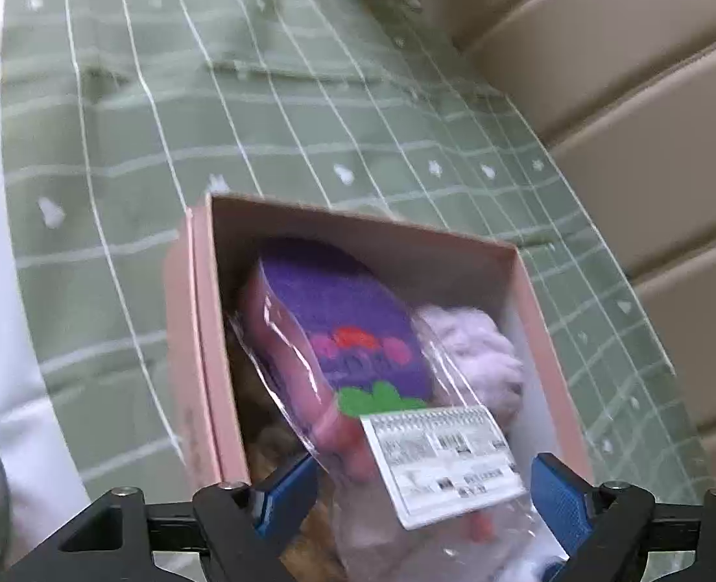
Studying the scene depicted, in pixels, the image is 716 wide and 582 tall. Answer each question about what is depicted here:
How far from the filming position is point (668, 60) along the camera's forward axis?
0.409 metres

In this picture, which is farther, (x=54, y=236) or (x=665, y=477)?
(x=665, y=477)

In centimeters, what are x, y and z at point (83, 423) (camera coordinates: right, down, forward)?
(-11.5, 5.0, 17.2)

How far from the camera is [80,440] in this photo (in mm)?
168

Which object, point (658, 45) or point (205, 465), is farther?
point (658, 45)

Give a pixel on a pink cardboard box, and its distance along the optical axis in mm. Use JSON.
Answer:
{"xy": [198, 332], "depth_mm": 172}

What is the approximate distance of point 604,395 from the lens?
413 mm

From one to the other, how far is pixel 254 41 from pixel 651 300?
46.2 centimetres

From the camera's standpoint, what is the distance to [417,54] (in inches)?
20.04

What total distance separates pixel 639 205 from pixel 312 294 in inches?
16.49

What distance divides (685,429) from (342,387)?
453 millimetres

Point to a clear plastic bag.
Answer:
(350, 332)

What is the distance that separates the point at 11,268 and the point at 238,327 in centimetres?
11.3

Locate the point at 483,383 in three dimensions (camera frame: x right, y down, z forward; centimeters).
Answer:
(6.1, 4.4, 22.8)

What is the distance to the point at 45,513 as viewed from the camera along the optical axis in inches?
5.73

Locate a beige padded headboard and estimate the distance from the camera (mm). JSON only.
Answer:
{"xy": [713, 189], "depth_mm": 396}

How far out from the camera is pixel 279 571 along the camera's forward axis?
6.6 cm

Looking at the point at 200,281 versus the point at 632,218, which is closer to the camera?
the point at 200,281

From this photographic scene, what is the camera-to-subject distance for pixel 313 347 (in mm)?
185

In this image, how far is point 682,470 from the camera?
0.432 meters
